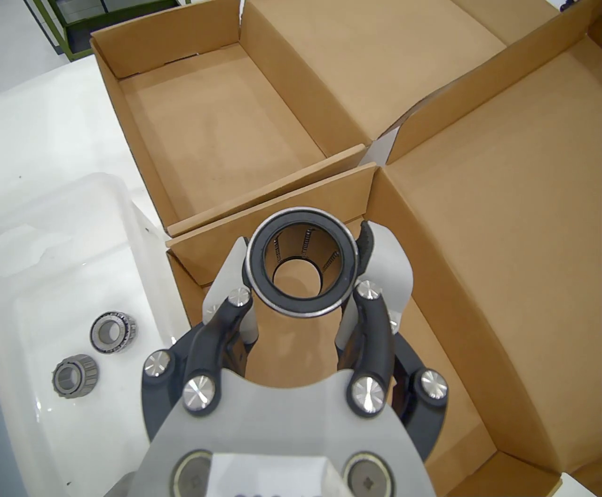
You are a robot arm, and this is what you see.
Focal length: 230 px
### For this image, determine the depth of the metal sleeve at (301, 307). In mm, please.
93 millimetres

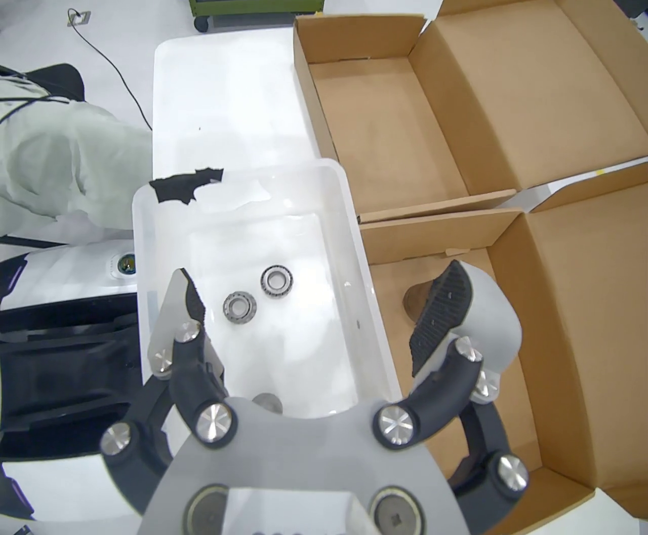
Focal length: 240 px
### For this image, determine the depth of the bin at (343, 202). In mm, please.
227 millimetres

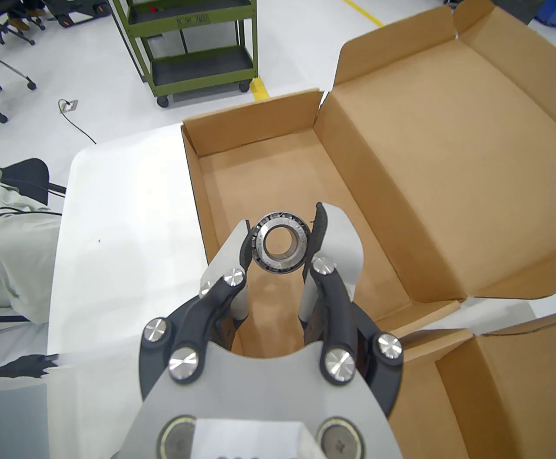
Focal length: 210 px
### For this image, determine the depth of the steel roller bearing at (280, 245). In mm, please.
265 millimetres

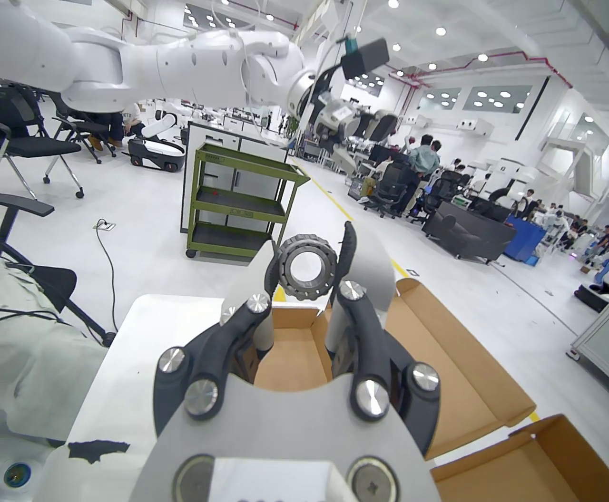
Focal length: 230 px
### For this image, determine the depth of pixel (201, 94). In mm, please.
385 millimetres

